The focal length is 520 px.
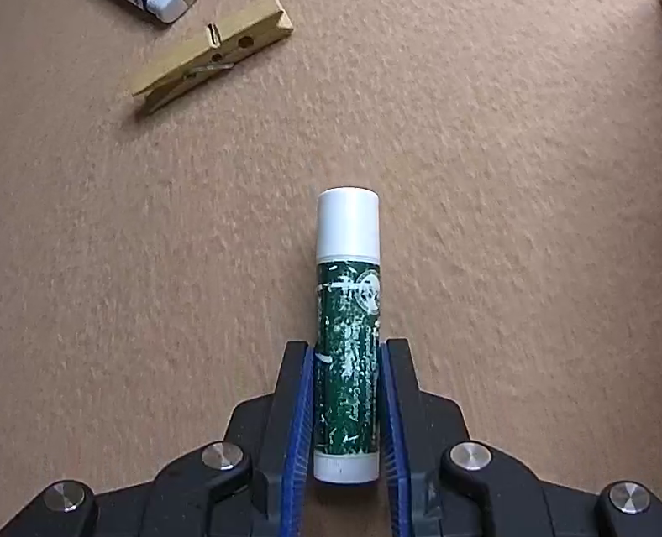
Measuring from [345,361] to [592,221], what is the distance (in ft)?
0.24

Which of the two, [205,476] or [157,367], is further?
[157,367]

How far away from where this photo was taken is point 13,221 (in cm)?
18.4

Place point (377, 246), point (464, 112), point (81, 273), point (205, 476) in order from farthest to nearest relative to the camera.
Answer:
point (81, 273) → point (464, 112) → point (377, 246) → point (205, 476)

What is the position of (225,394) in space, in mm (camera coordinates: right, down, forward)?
(-30, 36, 143)

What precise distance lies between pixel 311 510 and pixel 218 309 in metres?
0.06

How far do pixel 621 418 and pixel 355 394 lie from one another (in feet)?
0.22

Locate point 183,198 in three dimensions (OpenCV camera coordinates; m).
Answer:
(-0.047, -0.022, 0.161)

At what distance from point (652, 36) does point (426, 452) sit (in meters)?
0.14

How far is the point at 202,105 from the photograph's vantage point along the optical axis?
16.7 centimetres

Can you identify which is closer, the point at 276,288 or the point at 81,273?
the point at 276,288

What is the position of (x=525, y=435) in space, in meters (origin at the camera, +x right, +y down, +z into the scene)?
(0.048, 0.042, 0.118)

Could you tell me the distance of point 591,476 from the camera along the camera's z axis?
111 millimetres

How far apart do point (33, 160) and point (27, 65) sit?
6.0 cm

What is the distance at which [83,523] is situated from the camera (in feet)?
0.21

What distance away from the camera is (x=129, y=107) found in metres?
0.18

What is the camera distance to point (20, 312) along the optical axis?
173 mm

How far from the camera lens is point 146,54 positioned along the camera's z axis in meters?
0.18

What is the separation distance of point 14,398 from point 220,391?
0.302 feet

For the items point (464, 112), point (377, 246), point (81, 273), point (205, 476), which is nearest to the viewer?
point (205, 476)

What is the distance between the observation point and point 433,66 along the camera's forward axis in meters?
0.15

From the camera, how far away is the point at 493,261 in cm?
13.0

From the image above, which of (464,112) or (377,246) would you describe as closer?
(377,246)
